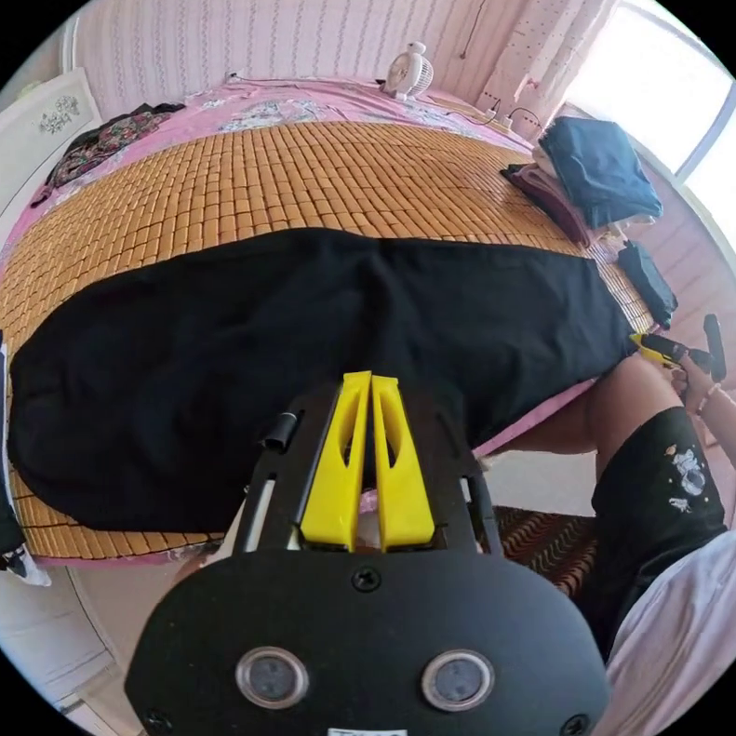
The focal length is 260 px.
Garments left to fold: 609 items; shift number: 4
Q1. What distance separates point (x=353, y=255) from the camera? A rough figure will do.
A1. Depth: 26 cm.

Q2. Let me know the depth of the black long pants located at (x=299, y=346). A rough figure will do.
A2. Maybe 22 cm.

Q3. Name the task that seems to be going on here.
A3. Folding clothes

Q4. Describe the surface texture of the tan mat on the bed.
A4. It is made of many small rectangular tiles laid in rows.

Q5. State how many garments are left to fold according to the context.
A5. 609 items

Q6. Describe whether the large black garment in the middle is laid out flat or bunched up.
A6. It is laid out flat.

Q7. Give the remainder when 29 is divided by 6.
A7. 5

